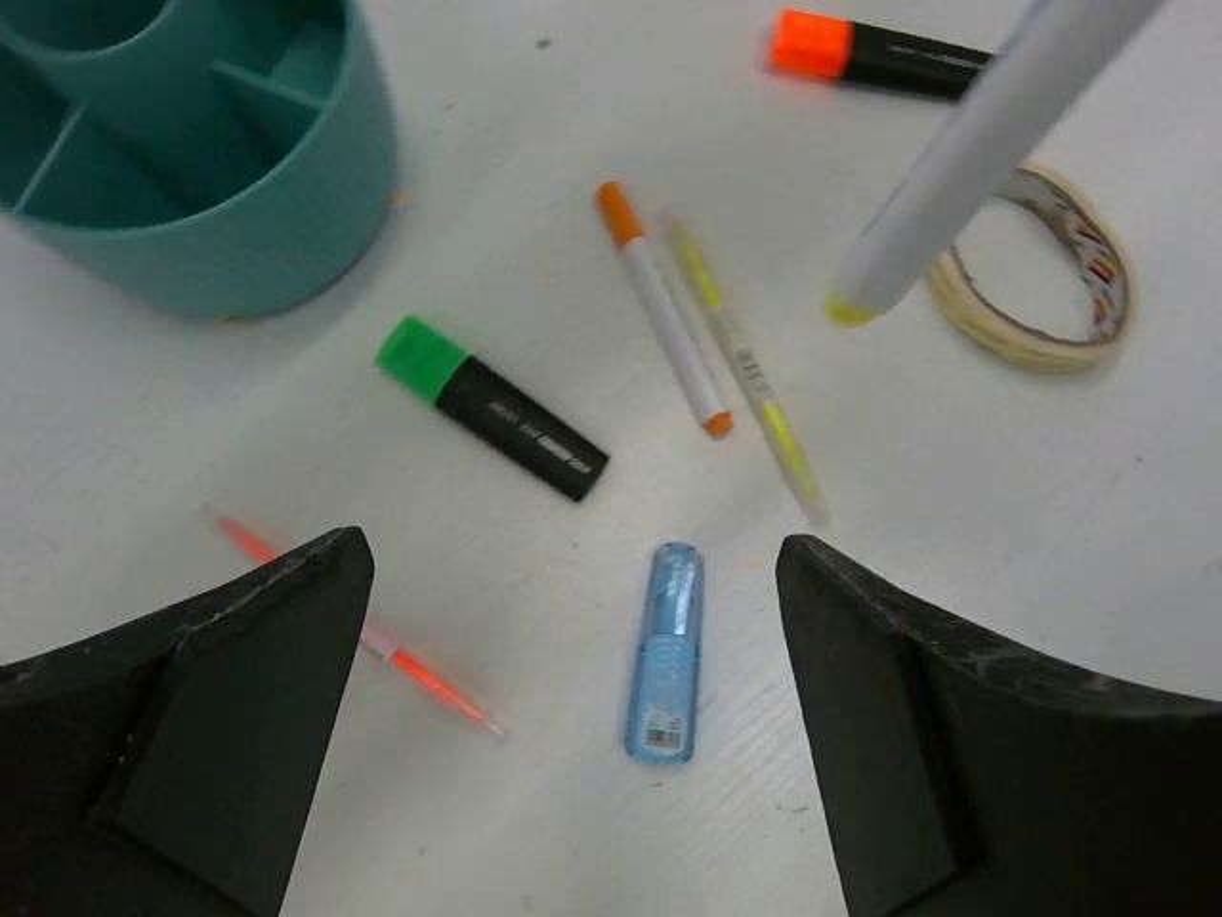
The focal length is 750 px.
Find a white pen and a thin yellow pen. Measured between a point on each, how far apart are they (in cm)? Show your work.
White pen: at (673, 329), depth ≈ 32.4 cm
Thin yellow pen: at (732, 339), depth ≈ 32.2 cm
Difference across the image ≈ 2.6 cm
Depth difference = 32.4 − 32.2 = 0.2 cm
Total distance = √(difference across the image² + depth difference²) = √(2.6² + 0.2²) = 2.6 cm
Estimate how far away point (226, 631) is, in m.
0.095
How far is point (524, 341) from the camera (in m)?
0.328
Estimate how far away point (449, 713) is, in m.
0.299
